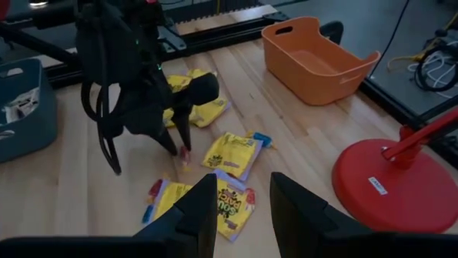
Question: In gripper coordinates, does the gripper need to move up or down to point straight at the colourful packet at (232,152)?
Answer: down

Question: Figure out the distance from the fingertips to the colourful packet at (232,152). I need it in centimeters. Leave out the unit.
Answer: 28.7

